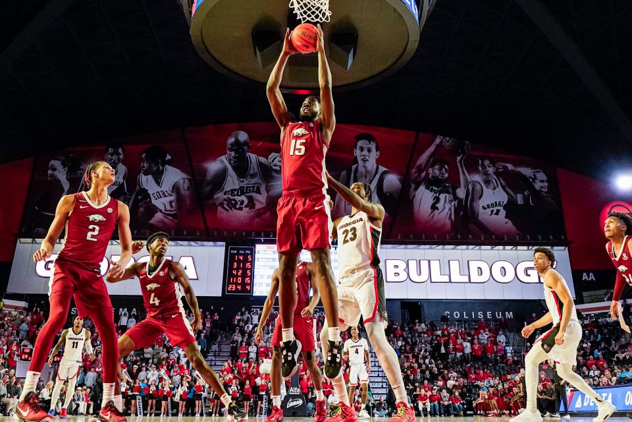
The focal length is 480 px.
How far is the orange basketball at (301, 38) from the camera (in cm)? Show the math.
Edges: (303, 23), (303, 53)
Actual size: about 27.7 cm
Apparent size = 53 - 23 = 30 px
Depth = focal length * actual size / apparent size = 480 * 27.7 / 30 = 443.2 cm
